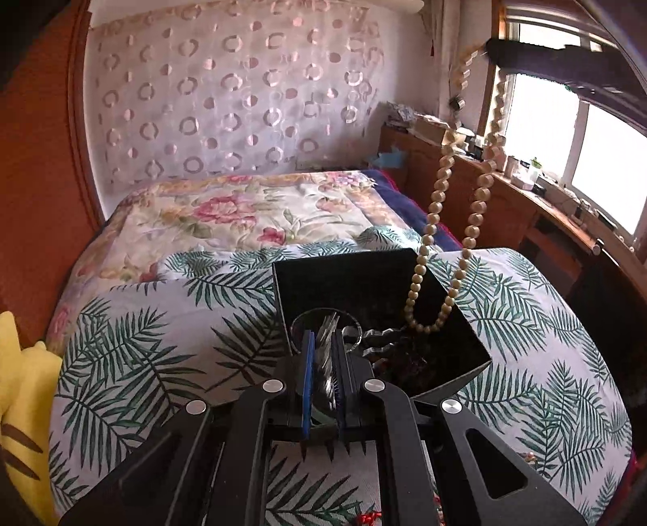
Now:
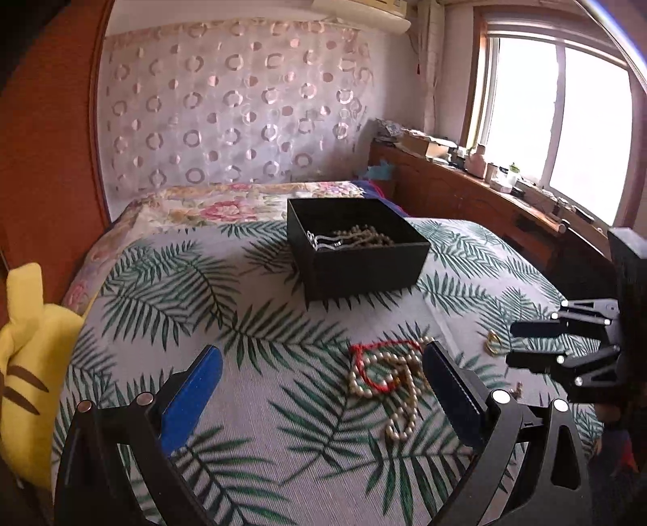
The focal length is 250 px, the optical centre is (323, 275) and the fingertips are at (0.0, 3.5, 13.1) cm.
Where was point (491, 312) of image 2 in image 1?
[534, 415]
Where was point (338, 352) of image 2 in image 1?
[343, 520]
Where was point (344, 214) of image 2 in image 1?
[356, 276]
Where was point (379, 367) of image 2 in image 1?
out of view
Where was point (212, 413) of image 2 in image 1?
out of view
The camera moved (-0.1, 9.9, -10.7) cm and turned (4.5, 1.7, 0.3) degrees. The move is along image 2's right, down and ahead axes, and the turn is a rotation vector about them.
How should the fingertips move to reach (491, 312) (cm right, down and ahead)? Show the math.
Match in image 1: (534, 415)
Lens distortion: too large to triangulate
Depth by eye: about 24.5 cm
Right of the camera: about 20.0 cm
Down from the camera: about 4.5 cm
Offset = (right, down, depth) - fingertips = (20.0, 4.5, 24.5) - (0.0, 3.5, 13.1) = (20.0, 1.0, 11.4) cm
Between the fingers? no
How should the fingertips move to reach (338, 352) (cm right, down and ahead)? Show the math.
Match in image 1: (343, 520)
Lens distortion: too large to triangulate
Depth by eye: about 19.4 cm
Right of the camera: about 1.2 cm
Down from the camera: about 6.2 cm
Offset = (right, down, depth) - fingertips = (1.2, 6.2, 19.4) - (0.0, 3.5, 13.1) = (1.2, 2.7, 6.3) cm
Between the fingers? no
